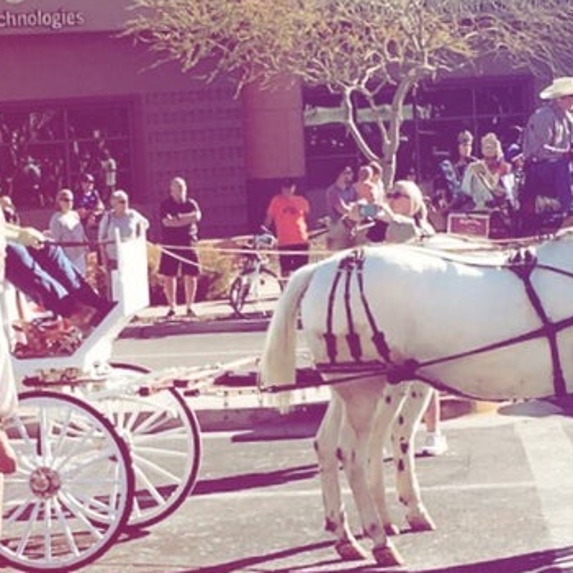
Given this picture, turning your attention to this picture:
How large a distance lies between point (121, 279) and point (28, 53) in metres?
30.5

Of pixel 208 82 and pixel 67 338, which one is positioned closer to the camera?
pixel 67 338

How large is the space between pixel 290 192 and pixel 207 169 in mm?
15496

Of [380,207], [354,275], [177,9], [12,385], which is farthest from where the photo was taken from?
[177,9]

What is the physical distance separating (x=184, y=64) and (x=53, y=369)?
103ft

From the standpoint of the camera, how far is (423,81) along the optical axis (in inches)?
1741

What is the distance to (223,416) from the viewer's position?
15522 millimetres

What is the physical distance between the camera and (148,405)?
10980 mm

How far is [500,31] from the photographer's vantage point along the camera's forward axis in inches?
1586

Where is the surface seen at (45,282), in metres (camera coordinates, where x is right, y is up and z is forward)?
(-1.36, 0.02, 10.91)

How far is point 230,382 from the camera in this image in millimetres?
16273

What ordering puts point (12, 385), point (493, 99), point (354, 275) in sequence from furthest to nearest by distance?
1. point (493, 99)
2. point (354, 275)
3. point (12, 385)

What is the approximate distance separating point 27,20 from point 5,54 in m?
1.05

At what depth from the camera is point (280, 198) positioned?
26.9 meters

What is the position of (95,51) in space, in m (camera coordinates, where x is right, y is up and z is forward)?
(-4.07, 5.01, 41.31)

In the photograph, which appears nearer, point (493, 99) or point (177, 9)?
point (177, 9)

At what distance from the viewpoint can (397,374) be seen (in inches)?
415

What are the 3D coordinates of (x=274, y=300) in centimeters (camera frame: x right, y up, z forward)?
(-18, -20, 2786)

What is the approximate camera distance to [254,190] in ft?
138

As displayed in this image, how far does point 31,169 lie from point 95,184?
145 centimetres

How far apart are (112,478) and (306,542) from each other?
1308 mm

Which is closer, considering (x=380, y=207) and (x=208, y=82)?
(x=380, y=207)

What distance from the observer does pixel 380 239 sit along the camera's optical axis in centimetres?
1346
